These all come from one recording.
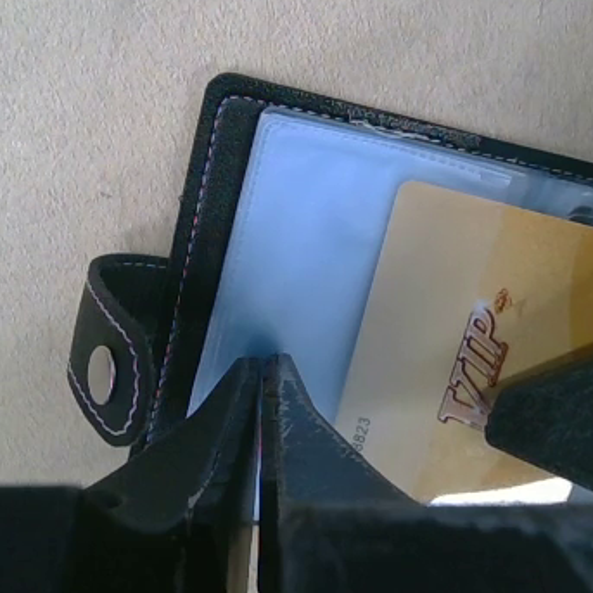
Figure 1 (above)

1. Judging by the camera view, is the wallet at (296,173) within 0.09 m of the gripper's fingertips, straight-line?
yes
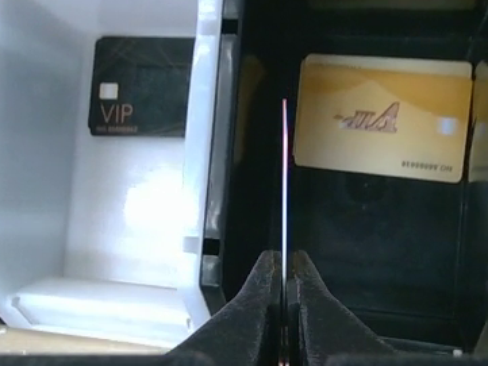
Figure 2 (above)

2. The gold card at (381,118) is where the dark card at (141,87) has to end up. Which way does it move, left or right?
right
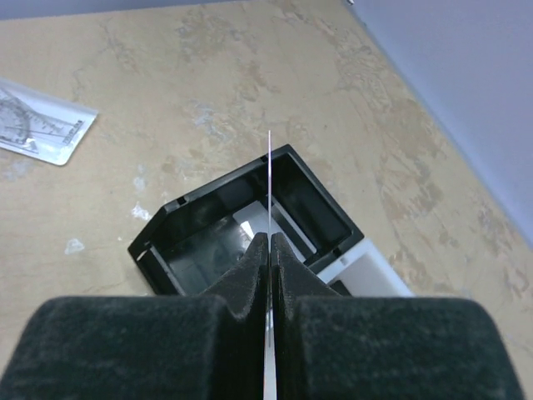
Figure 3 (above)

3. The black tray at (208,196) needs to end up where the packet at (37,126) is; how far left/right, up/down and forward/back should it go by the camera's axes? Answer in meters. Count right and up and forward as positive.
[-0.205, +0.080, +0.068]
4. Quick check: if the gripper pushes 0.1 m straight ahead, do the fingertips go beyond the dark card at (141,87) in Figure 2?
no
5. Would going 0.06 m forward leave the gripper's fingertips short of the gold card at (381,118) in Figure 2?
yes
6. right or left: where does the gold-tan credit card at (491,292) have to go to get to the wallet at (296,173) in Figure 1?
left
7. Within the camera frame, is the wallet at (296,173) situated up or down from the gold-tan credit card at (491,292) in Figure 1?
up
